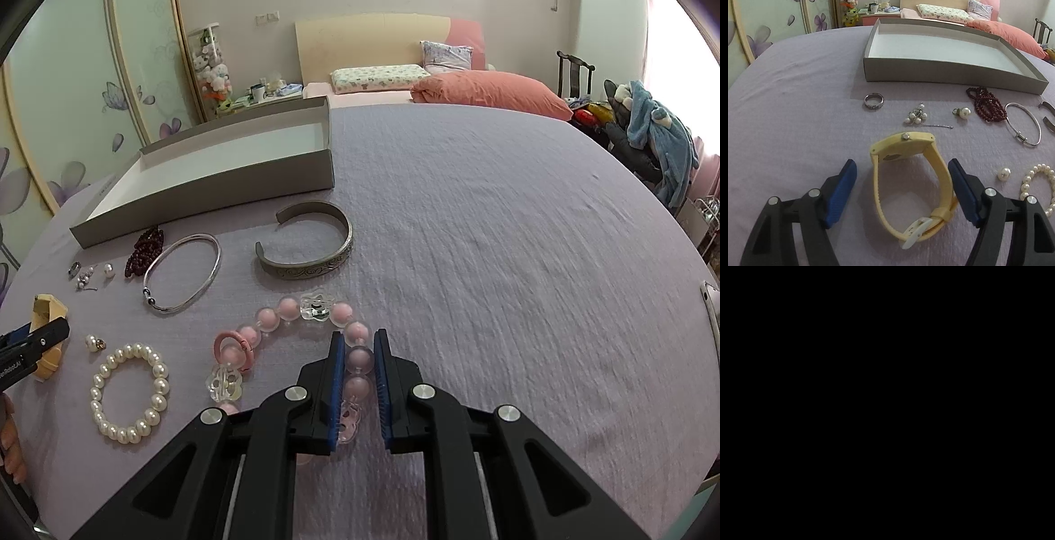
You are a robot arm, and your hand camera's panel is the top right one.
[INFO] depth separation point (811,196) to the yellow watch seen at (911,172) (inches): 2.0
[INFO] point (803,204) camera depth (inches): 2.6
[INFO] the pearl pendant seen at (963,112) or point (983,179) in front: point (983,179)
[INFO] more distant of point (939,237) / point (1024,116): point (1024,116)
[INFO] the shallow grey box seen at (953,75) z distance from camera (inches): 7.0
